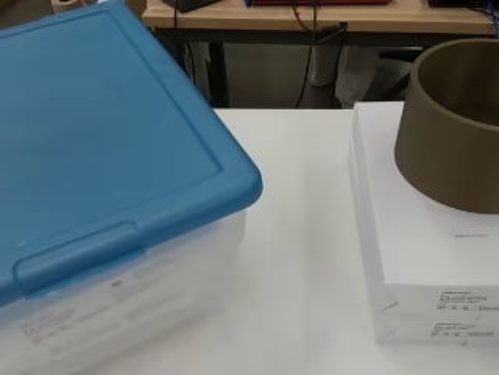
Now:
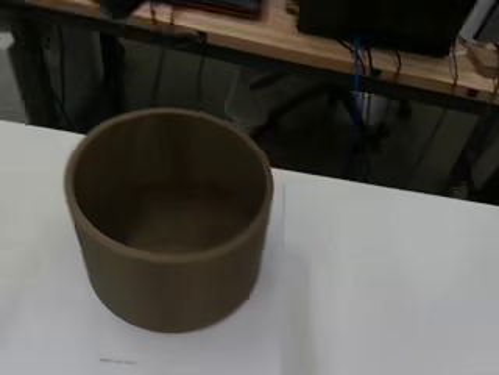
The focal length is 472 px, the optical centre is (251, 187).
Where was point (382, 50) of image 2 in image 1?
out of view
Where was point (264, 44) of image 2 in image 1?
[403, 22]
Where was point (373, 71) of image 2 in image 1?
out of view
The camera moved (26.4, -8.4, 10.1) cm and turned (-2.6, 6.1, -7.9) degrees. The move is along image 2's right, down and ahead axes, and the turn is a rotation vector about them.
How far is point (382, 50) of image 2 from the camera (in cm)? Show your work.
In image 1: out of view, so can't triangulate
Depth by eye ≈ 108.0 cm
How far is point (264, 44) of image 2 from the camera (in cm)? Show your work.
In image 1: (403, 22)
Lens distortion: small
Without the rotation = (403, 22) rotated by (2.6, -6.1, 7.9) degrees = (373, 22)
Shift in x = 373 - 264 = 109 px
Pixels from centre = 373 - 251 = 122 px
Depth = (focal length × move right - pixels from centre × move ahead) / shift = (472 × 26.4 - 122 × 10.1) / 109 = (12460.8 - 1232.2) / 109 = 11228.6 / 109 = 103.0 cm
